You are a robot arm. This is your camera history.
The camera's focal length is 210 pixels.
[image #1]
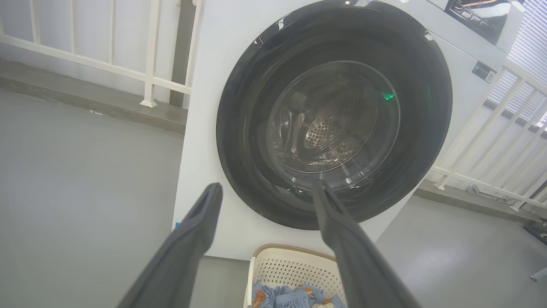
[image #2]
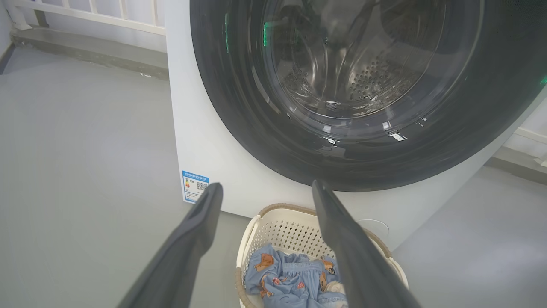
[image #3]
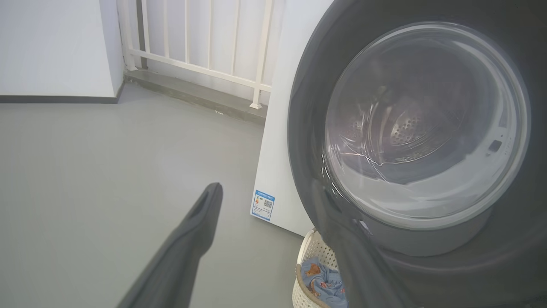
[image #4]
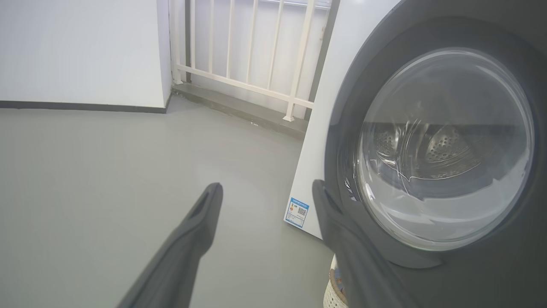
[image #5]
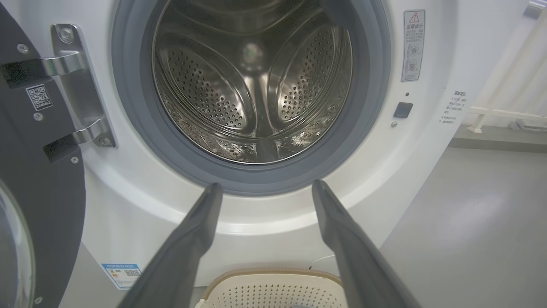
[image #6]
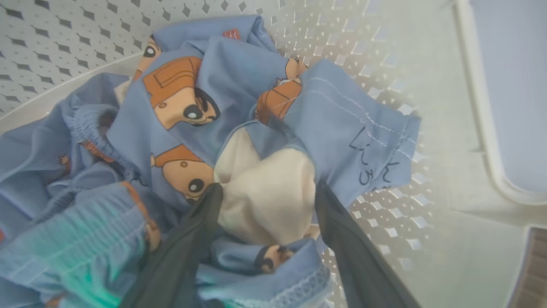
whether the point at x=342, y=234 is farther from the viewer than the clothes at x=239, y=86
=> No
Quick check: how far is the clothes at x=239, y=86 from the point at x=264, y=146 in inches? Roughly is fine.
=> 2
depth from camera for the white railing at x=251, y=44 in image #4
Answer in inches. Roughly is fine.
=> 59
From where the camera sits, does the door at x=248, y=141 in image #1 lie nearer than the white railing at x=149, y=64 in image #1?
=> Yes
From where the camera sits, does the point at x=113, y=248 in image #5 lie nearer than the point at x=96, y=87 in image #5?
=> No
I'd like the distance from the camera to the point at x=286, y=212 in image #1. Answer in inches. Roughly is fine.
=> 20
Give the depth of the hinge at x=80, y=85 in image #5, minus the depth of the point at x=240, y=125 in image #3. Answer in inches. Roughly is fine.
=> -47
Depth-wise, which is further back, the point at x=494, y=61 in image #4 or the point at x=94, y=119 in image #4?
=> point at x=94, y=119 in image #4
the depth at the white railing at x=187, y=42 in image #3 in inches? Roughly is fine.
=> 58
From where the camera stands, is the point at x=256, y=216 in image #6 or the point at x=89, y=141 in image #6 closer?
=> point at x=256, y=216 in image #6
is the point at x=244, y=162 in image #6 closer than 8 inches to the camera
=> Yes
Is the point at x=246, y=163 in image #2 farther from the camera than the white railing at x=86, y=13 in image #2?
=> No
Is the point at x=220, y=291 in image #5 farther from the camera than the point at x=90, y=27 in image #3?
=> No
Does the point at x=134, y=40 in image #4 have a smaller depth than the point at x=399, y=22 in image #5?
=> No
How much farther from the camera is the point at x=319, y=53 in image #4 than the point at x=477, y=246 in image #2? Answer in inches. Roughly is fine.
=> 26
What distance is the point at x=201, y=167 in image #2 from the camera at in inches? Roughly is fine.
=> 19
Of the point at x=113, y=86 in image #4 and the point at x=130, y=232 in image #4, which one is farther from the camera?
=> point at x=113, y=86 in image #4
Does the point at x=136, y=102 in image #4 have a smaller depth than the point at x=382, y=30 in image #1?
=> No
